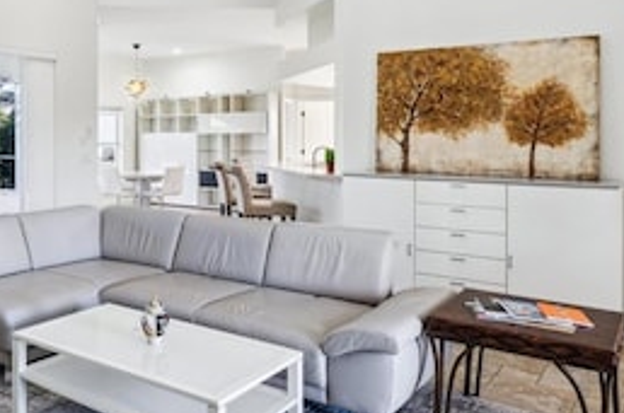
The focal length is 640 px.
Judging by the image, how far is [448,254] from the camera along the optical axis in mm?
5191

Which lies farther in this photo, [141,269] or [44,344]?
[141,269]

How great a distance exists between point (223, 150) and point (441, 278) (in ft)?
25.5

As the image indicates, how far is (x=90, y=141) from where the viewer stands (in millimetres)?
7154

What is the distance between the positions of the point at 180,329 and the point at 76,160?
4.50 meters

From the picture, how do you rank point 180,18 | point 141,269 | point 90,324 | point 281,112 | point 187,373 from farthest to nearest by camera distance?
point 281,112 > point 180,18 > point 141,269 > point 90,324 > point 187,373

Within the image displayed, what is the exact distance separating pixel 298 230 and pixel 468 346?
119 centimetres

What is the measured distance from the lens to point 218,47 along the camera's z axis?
11.2m

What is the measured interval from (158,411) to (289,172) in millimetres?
4886

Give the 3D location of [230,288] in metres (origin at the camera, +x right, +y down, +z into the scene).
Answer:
(-0.52, 0.49, 3.97)

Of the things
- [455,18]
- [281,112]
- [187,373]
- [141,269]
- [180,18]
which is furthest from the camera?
[281,112]

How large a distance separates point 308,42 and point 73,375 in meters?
5.77

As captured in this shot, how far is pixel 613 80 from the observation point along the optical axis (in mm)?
4972

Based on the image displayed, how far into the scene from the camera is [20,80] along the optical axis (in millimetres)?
6350

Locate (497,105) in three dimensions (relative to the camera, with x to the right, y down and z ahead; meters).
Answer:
(1.26, -0.77, 5.20)

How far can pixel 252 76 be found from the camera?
11804 mm

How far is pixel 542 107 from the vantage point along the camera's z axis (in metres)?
5.08

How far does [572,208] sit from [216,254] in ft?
7.69

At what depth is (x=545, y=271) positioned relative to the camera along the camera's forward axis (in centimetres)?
498

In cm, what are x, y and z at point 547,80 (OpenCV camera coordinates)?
(155, -92, 506)

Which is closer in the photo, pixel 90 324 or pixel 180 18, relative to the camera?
pixel 90 324

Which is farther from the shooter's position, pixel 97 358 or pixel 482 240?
pixel 482 240

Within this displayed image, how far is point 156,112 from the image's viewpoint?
12635 mm
